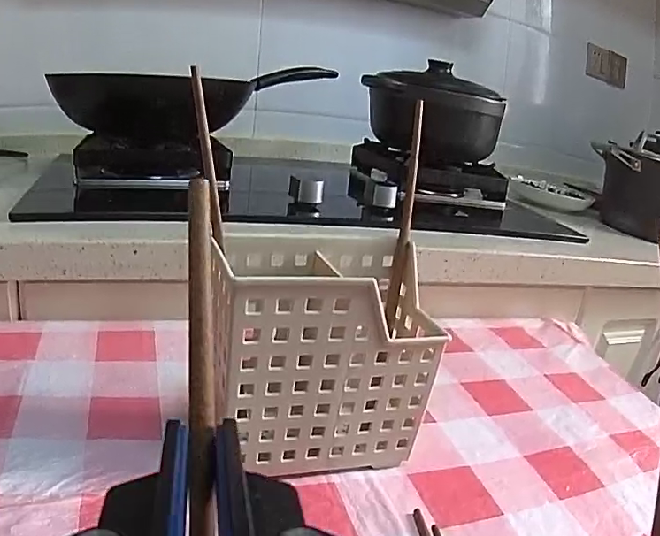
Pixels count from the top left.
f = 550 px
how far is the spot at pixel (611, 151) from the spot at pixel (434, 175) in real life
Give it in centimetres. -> 39.0 centimetres.
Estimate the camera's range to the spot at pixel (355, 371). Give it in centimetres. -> 33.4 centimetres.
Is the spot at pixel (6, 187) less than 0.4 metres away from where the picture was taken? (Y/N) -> N.
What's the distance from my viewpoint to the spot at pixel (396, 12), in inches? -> 43.8 inches.
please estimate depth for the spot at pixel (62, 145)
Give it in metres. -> 0.949 metres.
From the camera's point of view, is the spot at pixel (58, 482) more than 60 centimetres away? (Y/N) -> N.
